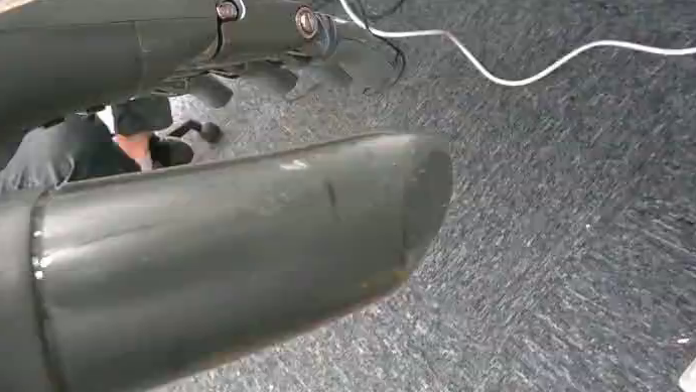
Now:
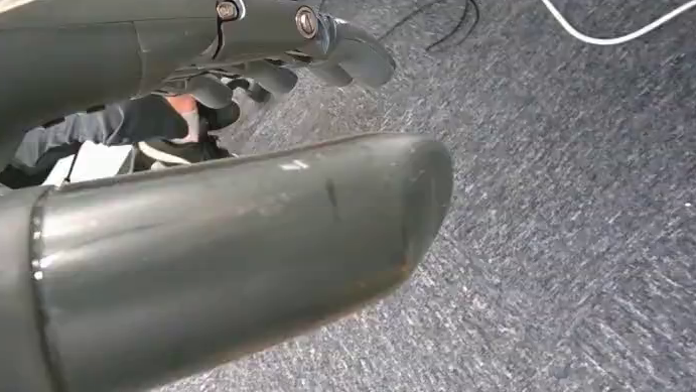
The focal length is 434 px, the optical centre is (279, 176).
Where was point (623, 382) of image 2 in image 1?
[547, 391]
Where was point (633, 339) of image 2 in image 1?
[552, 350]
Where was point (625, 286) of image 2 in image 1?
[544, 303]
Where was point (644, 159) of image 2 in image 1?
[551, 187]
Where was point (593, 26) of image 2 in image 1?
[503, 70]
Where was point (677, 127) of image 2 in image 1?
[575, 157]
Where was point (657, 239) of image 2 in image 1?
[566, 258]
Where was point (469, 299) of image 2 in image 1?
[412, 325]
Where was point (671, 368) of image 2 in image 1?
[584, 375]
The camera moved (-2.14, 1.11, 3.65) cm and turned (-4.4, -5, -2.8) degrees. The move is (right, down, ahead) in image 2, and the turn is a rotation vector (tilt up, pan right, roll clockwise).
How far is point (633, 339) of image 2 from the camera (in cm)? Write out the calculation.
Match in image 1: (552, 350)
Lens distortion: small
Corrected for the turn = (552, 350) rotated by (4.4, 5, 2.8) degrees = (590, 336)
Shift in x = 590 − 633 = -43 px
Pixels from centre = 590 − 279 = 311 px
Depth = (focal length × move right − pixels from centre × move ahead) / shift = (434 × (-2.14) − 311 × 3.65) / (-43) = (-928.76 − 1135.15) / (-43) = -2063.91 / (-43) = 48.0 cm
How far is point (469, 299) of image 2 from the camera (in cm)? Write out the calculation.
Match in image 1: (412, 325)
Lens distortion: small
Corrected for the turn = (412, 325) rotated by (4.4, 5, 2.8) degrees = (444, 300)
Shift in x = 444 − 469 = -25 px
Pixels from centre = 444 − 279 = 165 px
Depth = (focal length × move right − pixels from centre × move ahead) / shift = (434 × (-2.14) − 165 × 3.65) / (-25) = (-928.76 − 602.25) / (-25) = -1531.01 / (-25) = 61.2 cm
